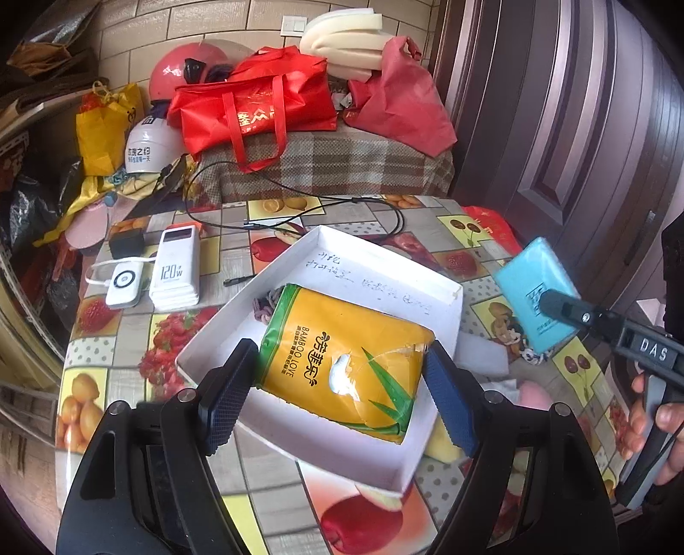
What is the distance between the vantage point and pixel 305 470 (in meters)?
0.200

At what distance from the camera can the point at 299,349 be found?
0.099m

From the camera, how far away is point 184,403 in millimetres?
65

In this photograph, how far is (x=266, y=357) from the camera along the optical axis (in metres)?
0.100

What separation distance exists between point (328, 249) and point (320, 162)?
0.317 m

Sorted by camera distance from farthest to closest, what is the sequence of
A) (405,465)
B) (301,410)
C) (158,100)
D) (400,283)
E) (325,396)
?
(158,100) > (400,283) > (301,410) > (405,465) > (325,396)

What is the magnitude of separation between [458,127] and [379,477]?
90.6 cm

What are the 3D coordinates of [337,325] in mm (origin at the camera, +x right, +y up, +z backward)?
(0, -18, -102)

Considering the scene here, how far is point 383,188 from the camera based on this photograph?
2.296ft

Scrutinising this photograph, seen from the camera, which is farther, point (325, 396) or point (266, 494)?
point (266, 494)

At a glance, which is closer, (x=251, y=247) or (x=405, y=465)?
(x=405, y=465)

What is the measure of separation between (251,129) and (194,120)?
14.0cm

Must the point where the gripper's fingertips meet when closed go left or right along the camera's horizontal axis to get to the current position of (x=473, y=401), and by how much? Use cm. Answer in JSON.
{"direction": "right", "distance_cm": 4.2}

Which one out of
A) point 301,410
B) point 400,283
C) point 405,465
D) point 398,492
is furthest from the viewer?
point 400,283

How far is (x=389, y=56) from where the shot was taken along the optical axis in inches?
18.35

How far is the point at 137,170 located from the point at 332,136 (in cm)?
54.0

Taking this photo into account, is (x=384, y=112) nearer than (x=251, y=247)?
No

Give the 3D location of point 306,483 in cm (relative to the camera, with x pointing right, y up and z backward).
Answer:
(-3.0, -18.9, -19.0)

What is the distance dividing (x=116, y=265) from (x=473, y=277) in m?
0.632

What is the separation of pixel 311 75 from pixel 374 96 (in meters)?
0.174

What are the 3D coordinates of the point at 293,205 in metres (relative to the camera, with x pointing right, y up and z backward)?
(-0.096, 0.155, -0.530)

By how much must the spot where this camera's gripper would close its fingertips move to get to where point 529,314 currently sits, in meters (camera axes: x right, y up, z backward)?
(0.132, 0.010, -0.016)

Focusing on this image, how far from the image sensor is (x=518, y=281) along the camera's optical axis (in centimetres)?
15.6

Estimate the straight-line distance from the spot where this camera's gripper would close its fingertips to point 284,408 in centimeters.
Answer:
15.7

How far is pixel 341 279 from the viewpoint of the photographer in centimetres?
38.8

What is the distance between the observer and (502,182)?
2.447ft

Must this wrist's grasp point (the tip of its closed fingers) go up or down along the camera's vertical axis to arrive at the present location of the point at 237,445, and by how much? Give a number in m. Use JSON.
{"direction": "down", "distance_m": 0.127}
